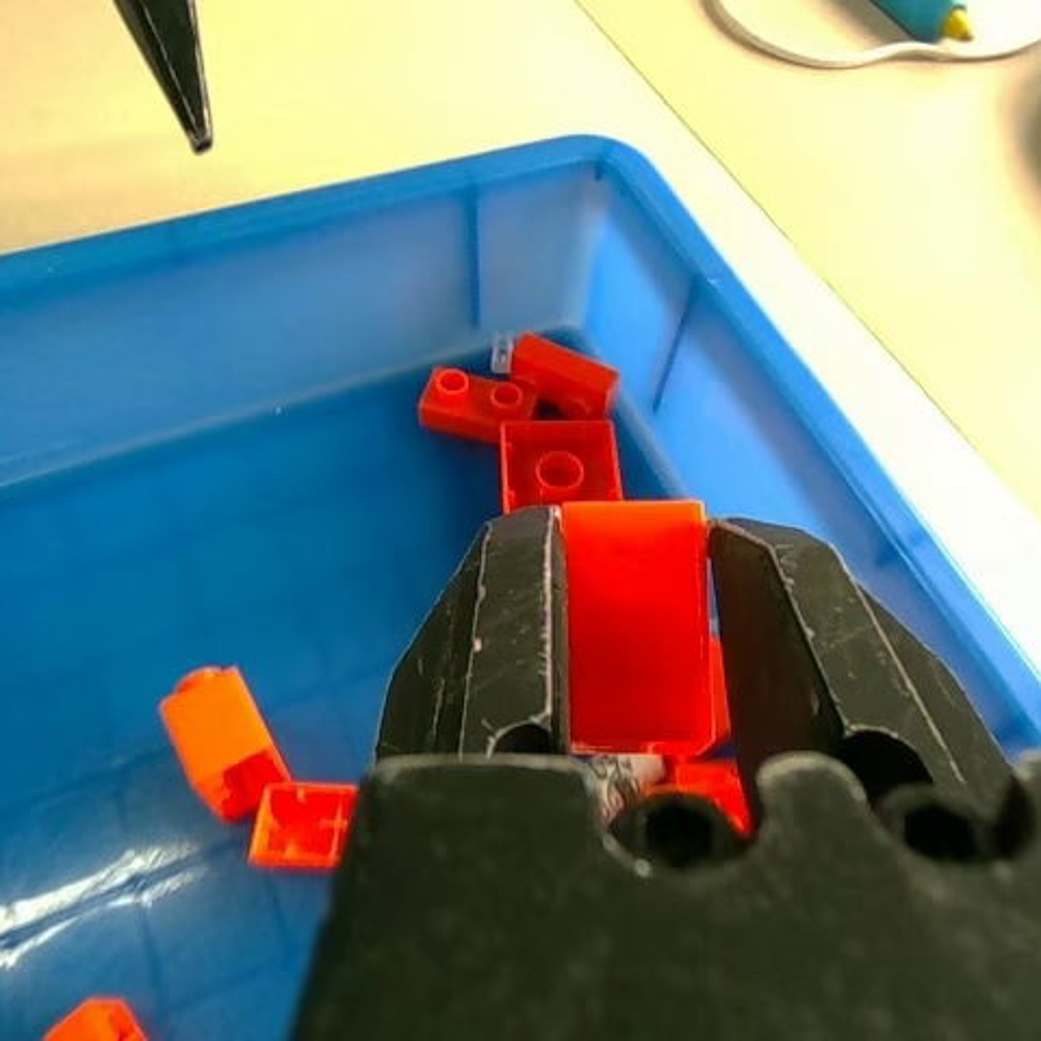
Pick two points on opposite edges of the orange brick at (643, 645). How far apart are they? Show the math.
Actual size ~ 3.5 cm
Edges: (635, 502), (649, 749)
Size in pixels = sqrt((649 - 635)**2 + (749 - 502)**2) = 247 px
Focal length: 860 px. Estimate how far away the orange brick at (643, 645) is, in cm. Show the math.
Depth = focal length * actual size / size in pixels = 860 * 3.5 / 247 = 12.2 cm
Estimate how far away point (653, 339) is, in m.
0.223
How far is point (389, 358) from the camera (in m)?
0.243
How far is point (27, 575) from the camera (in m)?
0.206
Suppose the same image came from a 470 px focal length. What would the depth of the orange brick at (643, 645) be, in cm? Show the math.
Depth = focal length * actual size / size in pixels = 470 * 3.5 / 247 = 6.7 cm
